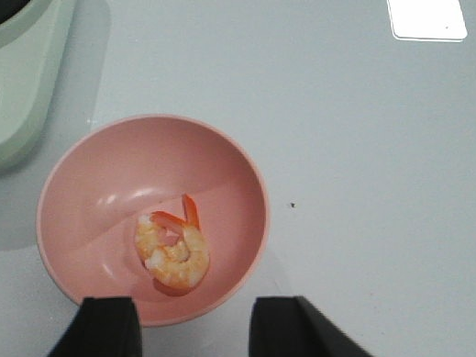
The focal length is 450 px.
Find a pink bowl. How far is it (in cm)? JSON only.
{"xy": [130, 169], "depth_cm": 31.4}
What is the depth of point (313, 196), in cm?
33.1
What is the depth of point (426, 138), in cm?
35.1
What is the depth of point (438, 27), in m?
0.401
